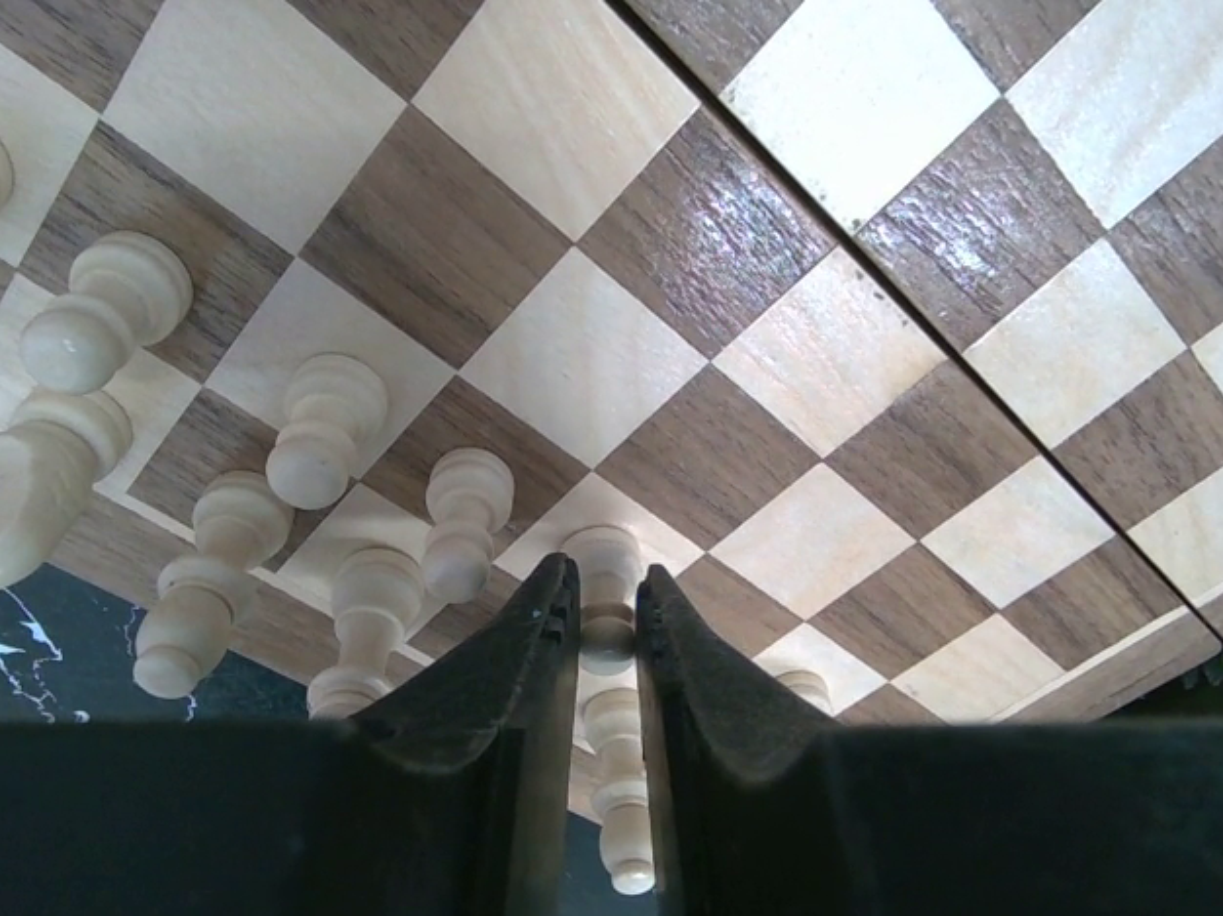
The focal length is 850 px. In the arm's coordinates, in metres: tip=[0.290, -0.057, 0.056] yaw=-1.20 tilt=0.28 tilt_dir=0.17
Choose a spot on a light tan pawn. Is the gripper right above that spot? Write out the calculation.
Light tan pawn: pixel (602, 622)
Where the gripper would land: (604, 577)
Error right in the image ≈ -0.001 m
Error up in the image ≈ -0.004 m
Image right, in the arm's axes = (cos(yaw), sin(yaw)) = (cos(-1.20), sin(-1.20)) = (0.362, -0.932)
Image up, in the arm's axes = (-sin(yaw), cos(yaw)) = (0.932, 0.362)
Move = error right · image right + error up · image up = -0.001 · (0.362, -0.932) + (-0.004) · (0.932, 0.362) = (-0.004, -0.001) m
Goal = tip + move = (0.290, -0.057) + (-0.004, -0.001) = (0.286, -0.058) m
Distance to move = √((-0.004)² + (-0.001)²) = 0.004 m
Lined up (within 0.02 m)? 0.004 < 0.02, so yes
